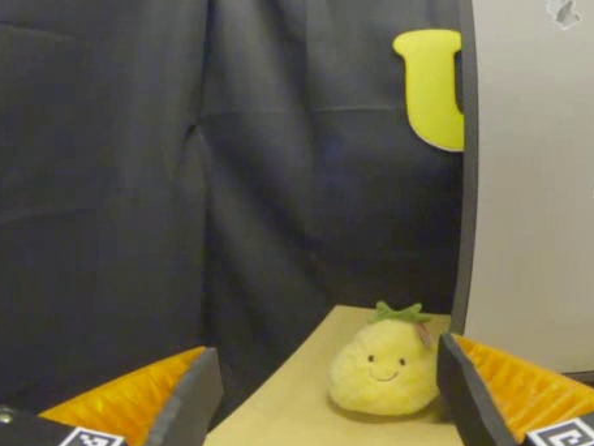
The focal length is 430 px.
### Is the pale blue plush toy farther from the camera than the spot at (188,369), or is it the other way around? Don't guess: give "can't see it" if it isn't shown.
can't see it

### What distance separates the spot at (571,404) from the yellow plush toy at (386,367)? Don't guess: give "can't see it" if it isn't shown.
55.6 cm

